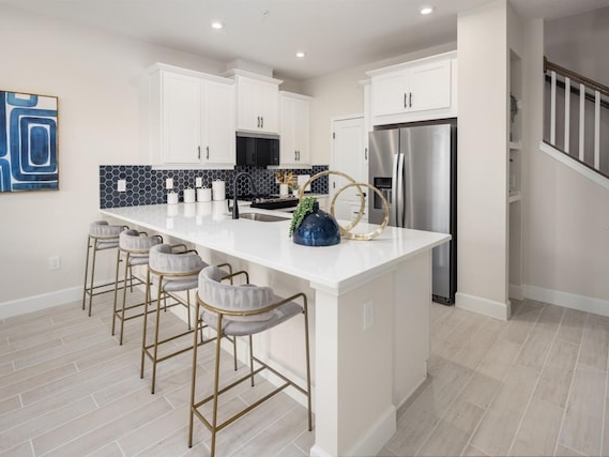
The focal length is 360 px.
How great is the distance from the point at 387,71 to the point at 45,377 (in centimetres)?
395

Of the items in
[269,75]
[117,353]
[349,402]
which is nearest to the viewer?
[349,402]

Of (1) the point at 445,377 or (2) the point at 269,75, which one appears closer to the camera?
(1) the point at 445,377

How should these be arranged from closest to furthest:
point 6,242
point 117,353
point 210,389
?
point 210,389 < point 117,353 < point 6,242

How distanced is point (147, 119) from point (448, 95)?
3.03 m

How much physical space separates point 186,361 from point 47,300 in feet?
6.27

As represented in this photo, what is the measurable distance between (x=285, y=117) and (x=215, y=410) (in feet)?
13.9

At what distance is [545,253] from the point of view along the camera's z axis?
348cm

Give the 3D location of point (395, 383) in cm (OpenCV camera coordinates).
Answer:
(48, 81, 189)

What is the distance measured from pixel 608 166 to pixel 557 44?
1326mm

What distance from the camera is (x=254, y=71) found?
15.2ft

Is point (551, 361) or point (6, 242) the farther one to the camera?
point (6, 242)

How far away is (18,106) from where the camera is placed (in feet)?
10.2

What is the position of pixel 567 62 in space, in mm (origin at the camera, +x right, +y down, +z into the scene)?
(2631, -1659, 3605)

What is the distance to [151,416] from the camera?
1.89m

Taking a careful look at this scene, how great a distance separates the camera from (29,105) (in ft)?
10.3

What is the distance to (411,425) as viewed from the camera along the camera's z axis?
180 centimetres

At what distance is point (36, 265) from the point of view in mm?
3329

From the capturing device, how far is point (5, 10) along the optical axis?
301 cm

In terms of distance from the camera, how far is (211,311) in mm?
1619

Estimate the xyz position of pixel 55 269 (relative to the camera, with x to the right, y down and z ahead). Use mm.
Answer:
(-2390, 389, 3435)

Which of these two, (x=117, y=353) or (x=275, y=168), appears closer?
(x=117, y=353)

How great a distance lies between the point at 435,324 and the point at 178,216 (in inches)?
90.9
